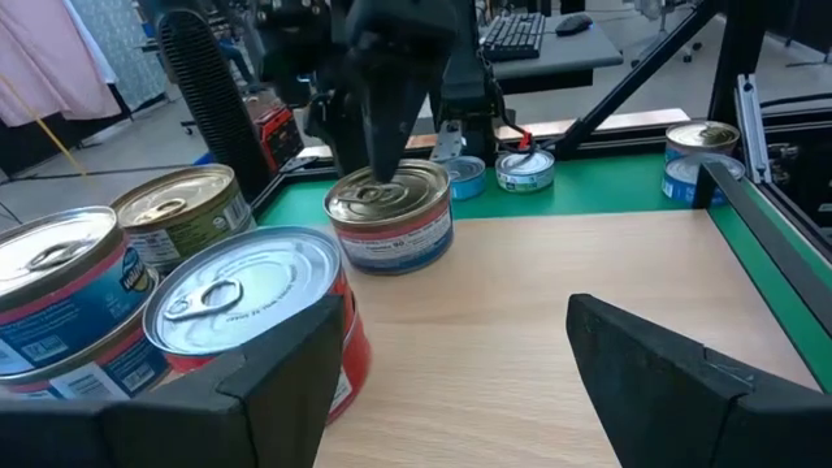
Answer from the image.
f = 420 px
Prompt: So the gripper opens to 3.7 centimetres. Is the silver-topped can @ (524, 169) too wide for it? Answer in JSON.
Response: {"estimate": true}

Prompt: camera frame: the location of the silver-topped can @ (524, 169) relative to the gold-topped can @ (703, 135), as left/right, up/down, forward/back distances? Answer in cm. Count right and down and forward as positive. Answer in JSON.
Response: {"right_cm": -23.8, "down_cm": 4.1, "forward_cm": 3.9}

